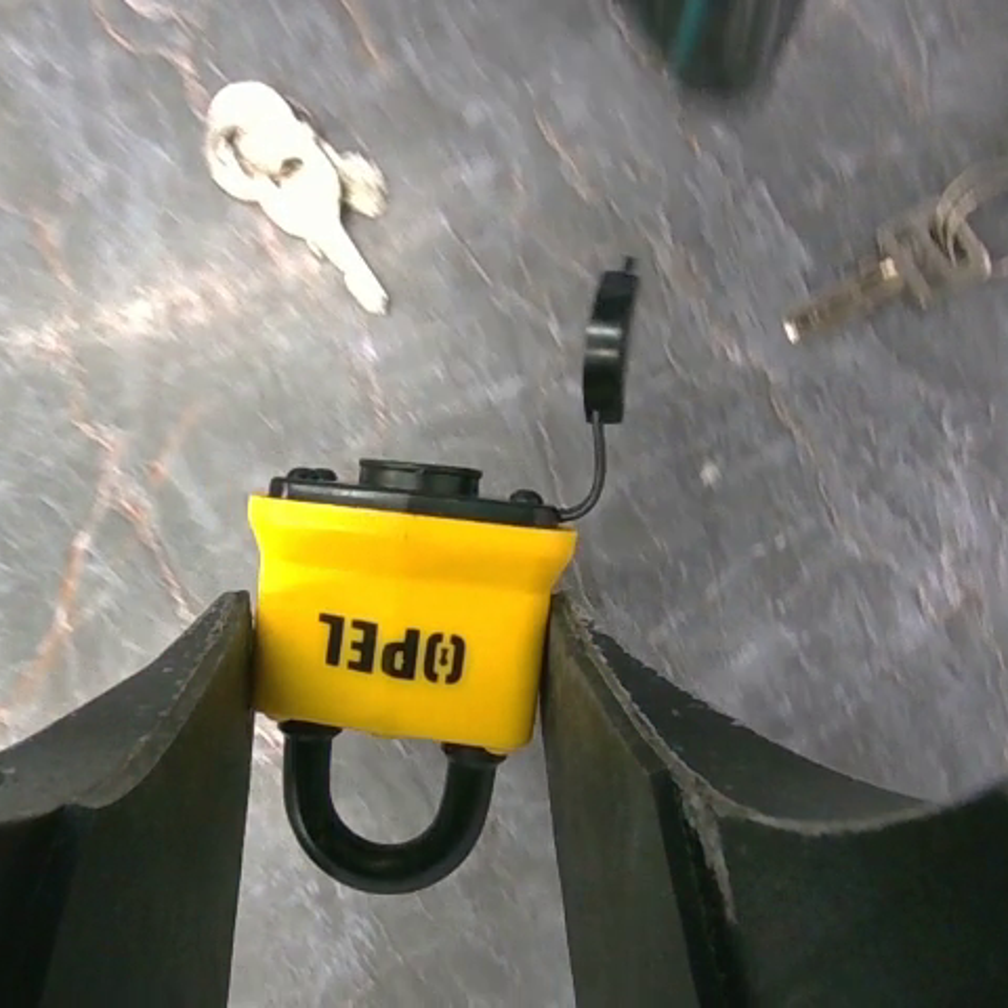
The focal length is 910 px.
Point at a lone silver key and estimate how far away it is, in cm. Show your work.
Pixel: (292, 183)
Edge pixels: (277, 228), (342, 151)
Size in pixels = √((342 − 277)² + (228 − 151)²) = 101 px
Real size ≈ 2.2 cm
Depth = focal length × real size ÷ size in pixels = 910 × 2.2 ÷ 101 = 19.8 cm
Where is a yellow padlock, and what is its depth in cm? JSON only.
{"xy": [410, 610], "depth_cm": 13.0}
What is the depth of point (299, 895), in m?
0.197
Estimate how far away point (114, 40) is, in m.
0.203
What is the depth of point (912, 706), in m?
0.187
